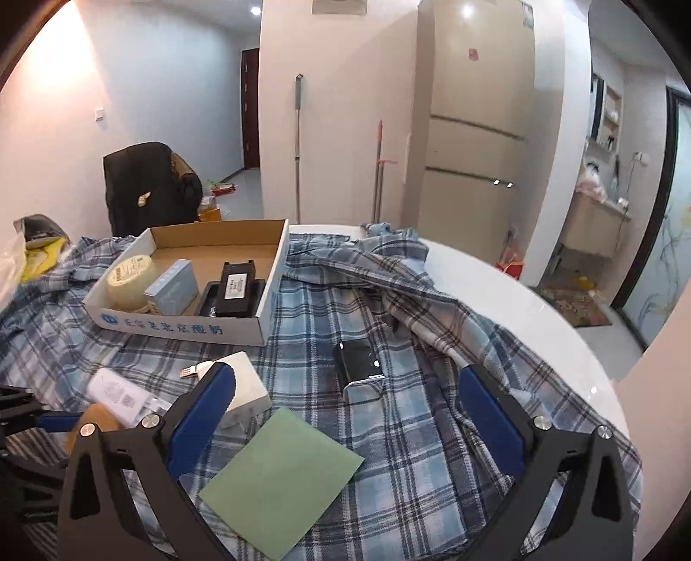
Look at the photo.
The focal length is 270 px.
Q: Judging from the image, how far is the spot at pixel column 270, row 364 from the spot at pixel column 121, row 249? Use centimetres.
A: 36.3
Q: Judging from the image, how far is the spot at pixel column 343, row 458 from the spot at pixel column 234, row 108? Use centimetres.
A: 450.0
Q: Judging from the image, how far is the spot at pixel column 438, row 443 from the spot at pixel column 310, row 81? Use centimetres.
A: 172.7
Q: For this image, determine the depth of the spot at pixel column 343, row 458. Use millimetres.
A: 147
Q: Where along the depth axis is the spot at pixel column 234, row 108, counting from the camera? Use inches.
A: 124.2
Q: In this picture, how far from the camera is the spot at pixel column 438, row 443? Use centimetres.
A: 16.2
